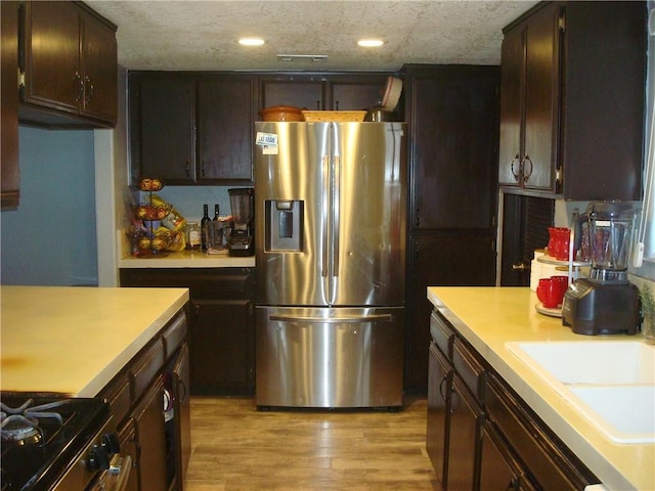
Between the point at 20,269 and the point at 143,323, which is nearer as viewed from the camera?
the point at 143,323

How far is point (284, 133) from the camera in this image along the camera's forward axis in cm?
354

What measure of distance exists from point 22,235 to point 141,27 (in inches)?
68.2

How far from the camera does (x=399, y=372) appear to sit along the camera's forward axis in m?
3.77

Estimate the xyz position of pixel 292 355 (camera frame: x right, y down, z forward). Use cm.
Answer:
(-21, 65, 371)

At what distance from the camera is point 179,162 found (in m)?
4.06

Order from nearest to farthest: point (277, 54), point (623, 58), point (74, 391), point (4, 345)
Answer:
point (74, 391) → point (4, 345) → point (623, 58) → point (277, 54)

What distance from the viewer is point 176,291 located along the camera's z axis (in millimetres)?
2791

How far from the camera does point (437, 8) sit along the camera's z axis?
2.61 meters

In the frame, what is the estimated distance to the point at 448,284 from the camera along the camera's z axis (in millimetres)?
3975

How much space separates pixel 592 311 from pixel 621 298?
0.11 m

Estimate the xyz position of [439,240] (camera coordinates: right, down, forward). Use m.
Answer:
(0.70, -0.03, 3.94)

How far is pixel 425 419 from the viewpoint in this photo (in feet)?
12.1

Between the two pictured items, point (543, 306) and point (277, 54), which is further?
point (277, 54)

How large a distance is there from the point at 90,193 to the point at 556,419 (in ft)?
11.1

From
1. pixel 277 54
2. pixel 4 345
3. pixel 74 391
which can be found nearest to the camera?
pixel 74 391

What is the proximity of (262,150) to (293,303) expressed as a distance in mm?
899

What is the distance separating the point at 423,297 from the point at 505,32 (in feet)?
5.57

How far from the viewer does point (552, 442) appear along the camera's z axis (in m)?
1.45

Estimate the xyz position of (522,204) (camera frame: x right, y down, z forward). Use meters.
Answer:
(1.19, -0.25, 3.84)

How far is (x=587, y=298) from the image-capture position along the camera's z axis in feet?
6.88

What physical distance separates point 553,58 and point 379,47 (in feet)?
4.11
